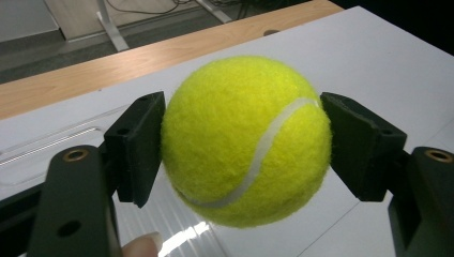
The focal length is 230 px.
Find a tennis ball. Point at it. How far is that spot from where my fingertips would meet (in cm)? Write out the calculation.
Where the fingertips would meet: at (237, 118), depth: about 10.8 cm
Tennis ball: at (246, 133), depth: about 7.6 cm
Ahead = object depth - fingertip depth = 7.6 - 10.8 = -3.2 cm
Right of the fingertips: about 0.2 cm
Down from the fingertips: about 0.6 cm
Straight-line distance = sqrt(ahead^2 + right^2 + down^2) = sqrt((-3.2)^2 + 0.2^2 + 0.6^2) = 3.3 cm
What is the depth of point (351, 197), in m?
0.25
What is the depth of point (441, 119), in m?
0.35
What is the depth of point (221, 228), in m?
0.22
